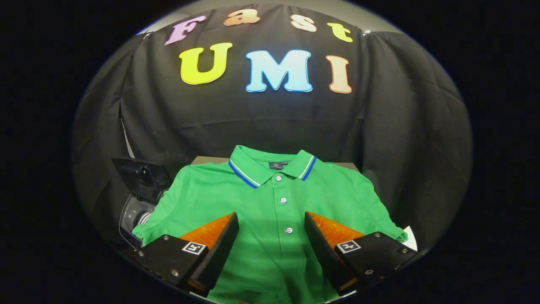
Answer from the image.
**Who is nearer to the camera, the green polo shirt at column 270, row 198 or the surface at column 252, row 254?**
The surface at column 252, row 254.

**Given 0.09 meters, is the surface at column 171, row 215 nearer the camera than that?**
No.

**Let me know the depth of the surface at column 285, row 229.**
~0.150 meters.

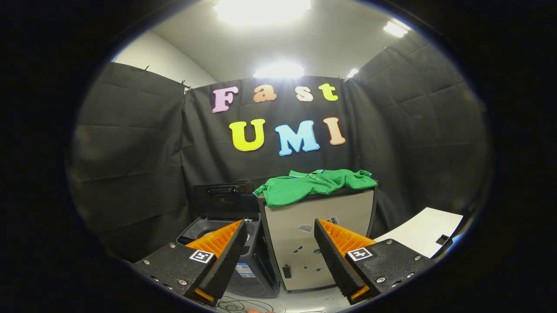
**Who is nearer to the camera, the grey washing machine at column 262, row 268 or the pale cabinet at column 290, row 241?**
The pale cabinet.

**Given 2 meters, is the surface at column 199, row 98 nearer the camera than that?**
Yes.

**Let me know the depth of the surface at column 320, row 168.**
~1.172 meters.

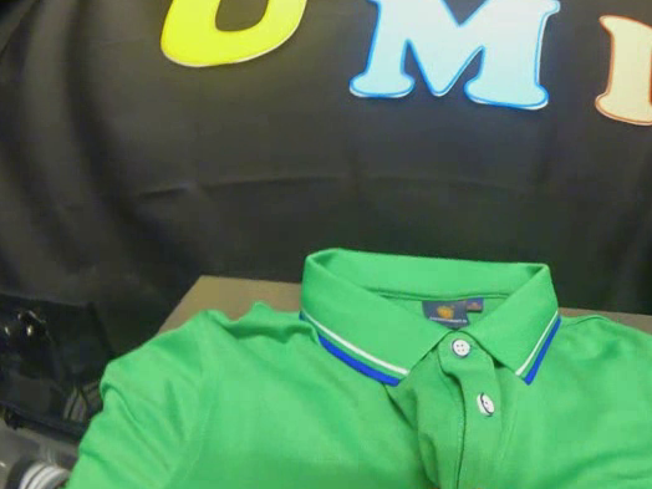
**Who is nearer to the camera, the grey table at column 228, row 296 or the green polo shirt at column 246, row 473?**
The green polo shirt.

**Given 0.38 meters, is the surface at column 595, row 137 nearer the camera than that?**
No.

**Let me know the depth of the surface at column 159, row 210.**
~0.773 meters.

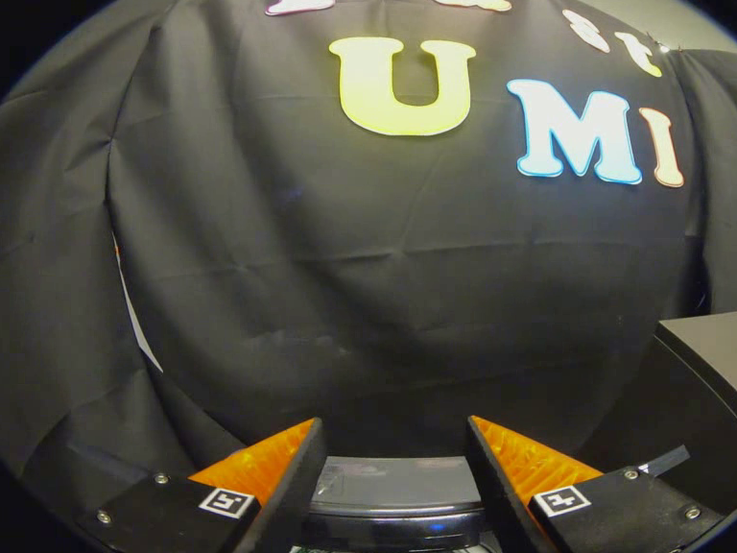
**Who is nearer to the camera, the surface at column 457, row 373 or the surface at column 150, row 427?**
The surface at column 150, row 427.

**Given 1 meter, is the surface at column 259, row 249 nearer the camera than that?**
Yes.

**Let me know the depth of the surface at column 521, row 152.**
~0.583 meters.

